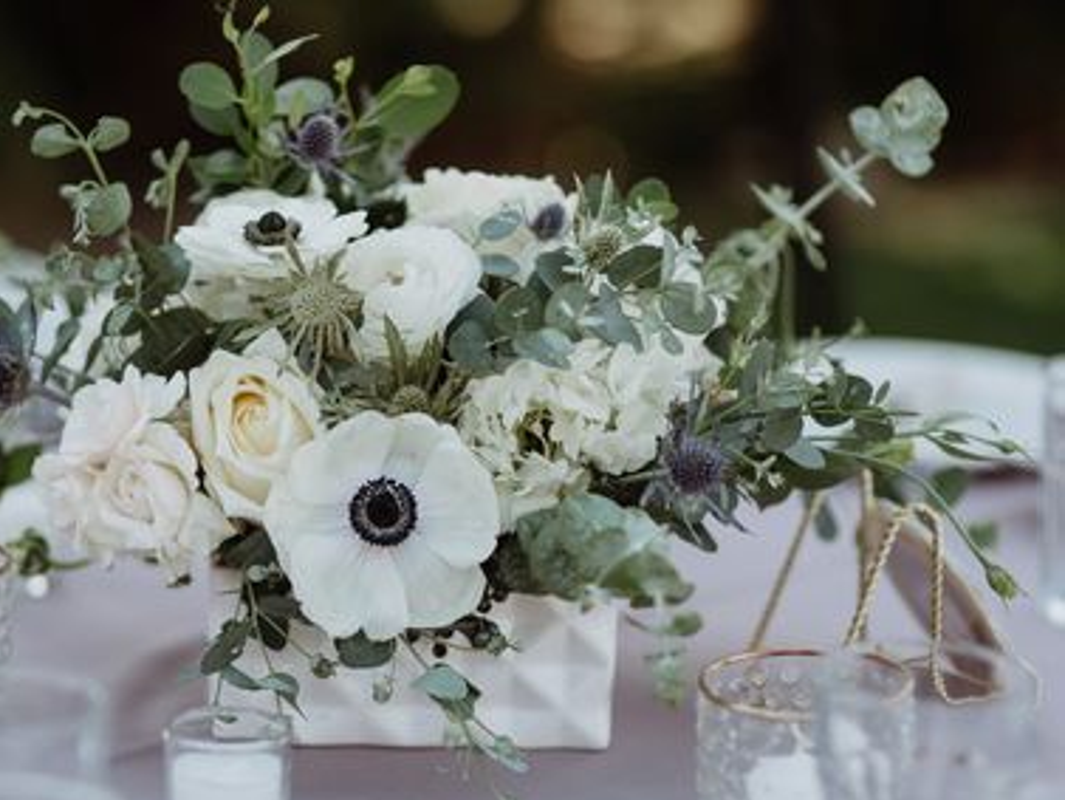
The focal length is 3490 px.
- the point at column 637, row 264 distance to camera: 128 centimeters
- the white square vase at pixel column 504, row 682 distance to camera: 135 centimeters
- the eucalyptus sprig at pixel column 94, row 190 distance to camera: 132 centimeters
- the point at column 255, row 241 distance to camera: 129 centimeters
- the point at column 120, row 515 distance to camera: 129 centimeters
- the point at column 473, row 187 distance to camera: 138 centimeters
